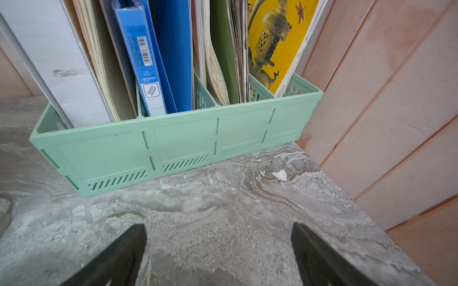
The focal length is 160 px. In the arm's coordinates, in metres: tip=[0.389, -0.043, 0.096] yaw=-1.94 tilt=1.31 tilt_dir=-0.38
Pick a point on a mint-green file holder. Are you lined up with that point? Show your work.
Mint-green file holder: at (107, 157)
Spot straight below the gripper: (215, 272)
Error right in the image ≈ -0.119 m
Error up in the image ≈ 0.077 m
Image right, in the arm's axes = (cos(yaw), sin(yaw)) = (cos(-1.94), sin(-1.94)) = (-0.361, -0.933)
Image up, in the arm's axes = (-sin(yaw), cos(yaw)) = (0.933, -0.361)
Move = error right * image right + error up * image up = -0.119 * (-0.361, -0.933) + 0.077 * (0.933, -0.361) = (0.115, 0.083) m
Goal = tip + move = (0.389, -0.043) + (0.115, 0.083) = (0.504, 0.040) m
Distance to move = sqrt(0.115^2 + 0.083^2) = 0.142 m
Lined up (within 0.02 m)? 0.142 >= 0.02, so no
